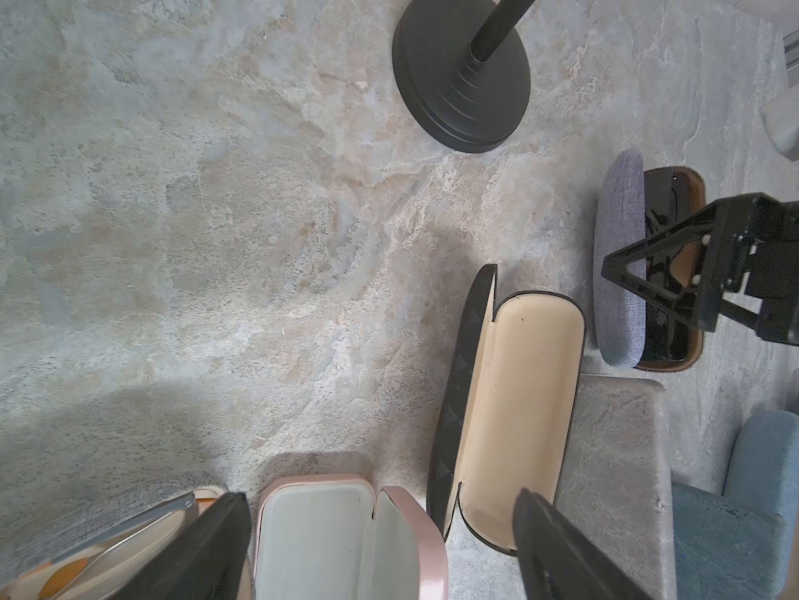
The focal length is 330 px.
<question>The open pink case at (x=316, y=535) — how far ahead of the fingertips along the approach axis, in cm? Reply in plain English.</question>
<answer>Moving straight along its axis, the tool tip reaches the level of the open pink case at (x=316, y=535) after 5.9cm.</answer>
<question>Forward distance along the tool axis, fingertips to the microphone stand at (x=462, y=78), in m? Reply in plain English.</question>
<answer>Along where the gripper points, the separation between its tips and the microphone stand at (x=462, y=78) is 0.221m.</answer>
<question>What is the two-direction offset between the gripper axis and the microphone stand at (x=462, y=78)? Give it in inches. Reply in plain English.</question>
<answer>In the gripper's own frame, pointing the fingers straight at the microphone stand at (x=462, y=78) calls for a shift of 2.2in right and 4.8in up.</answer>
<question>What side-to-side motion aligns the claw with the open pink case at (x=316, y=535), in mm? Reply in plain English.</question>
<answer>Lining my fingers up with the open pink case at (x=316, y=535) takes a sideways move of 39mm left.</answer>
